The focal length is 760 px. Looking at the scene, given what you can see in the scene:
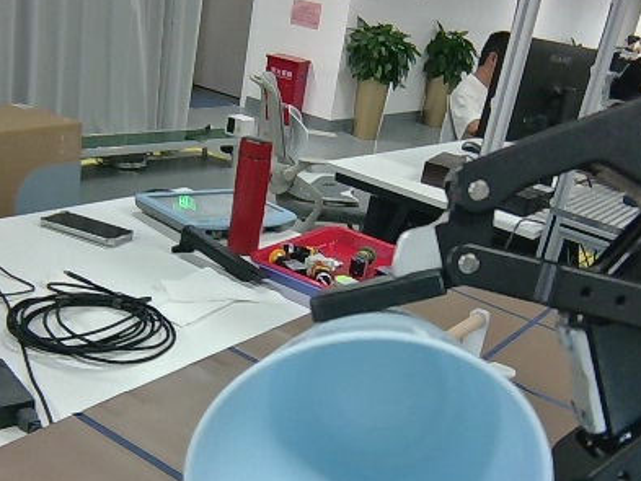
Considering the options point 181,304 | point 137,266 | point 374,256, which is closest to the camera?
point 181,304

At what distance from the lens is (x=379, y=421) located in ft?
0.801

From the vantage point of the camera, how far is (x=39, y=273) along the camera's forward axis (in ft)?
4.020

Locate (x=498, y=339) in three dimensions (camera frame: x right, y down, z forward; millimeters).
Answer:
(264, 148, 1116)

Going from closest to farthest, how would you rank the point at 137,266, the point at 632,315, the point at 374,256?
the point at 632,315, the point at 137,266, the point at 374,256

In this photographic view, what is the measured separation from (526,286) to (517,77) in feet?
3.982

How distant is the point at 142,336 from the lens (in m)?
1.077

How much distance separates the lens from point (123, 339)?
1055 millimetres

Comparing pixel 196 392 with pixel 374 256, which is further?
pixel 374 256

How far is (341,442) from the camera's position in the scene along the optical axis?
0.245m

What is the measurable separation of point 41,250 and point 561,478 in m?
1.227

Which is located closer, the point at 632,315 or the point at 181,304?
the point at 632,315

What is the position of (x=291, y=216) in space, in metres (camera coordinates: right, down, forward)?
(-0.064, -0.052, 1.647)

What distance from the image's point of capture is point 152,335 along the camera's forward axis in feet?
3.581

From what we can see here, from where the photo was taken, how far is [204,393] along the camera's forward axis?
0.835m

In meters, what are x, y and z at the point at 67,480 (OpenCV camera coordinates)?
(-0.225, 0.213, 0.658)

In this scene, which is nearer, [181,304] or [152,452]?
[152,452]

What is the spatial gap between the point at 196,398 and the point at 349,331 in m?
0.659

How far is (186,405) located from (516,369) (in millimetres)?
470

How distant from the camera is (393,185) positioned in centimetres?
221.2

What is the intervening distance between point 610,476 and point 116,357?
885 mm

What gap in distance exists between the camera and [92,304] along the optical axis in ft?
3.769

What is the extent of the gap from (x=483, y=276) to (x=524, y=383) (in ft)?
2.730
